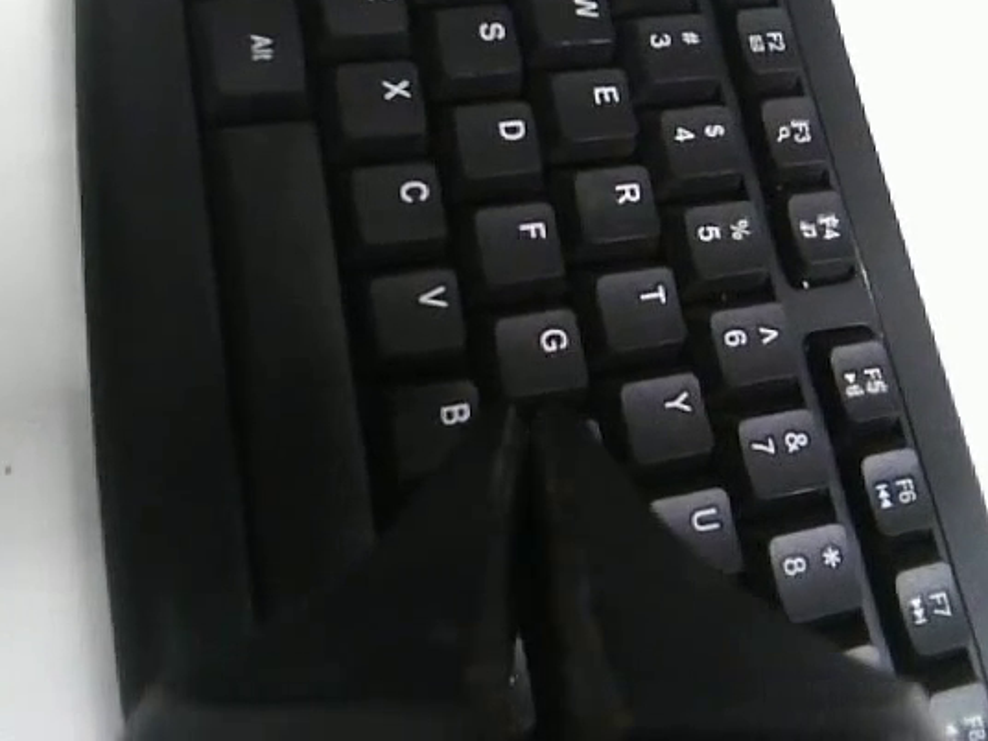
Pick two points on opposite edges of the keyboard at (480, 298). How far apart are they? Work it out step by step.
Physical size ≈ 14.7 cm
Edges: (87, 298), (918, 298)
Apparent size = 918 - 87 = 831 px
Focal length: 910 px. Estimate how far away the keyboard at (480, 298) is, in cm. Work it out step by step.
Depth = focal length · physical size / apparent size = 910 · 14.7 / 831 = 16.1 cm
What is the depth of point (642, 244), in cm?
16.2
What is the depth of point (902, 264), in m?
0.173
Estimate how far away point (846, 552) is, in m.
0.152
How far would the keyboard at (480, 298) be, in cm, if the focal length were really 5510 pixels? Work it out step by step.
Depth = focal length · physical size / apparent size = 5510 · 14.7 / 831 = 97.5 cm
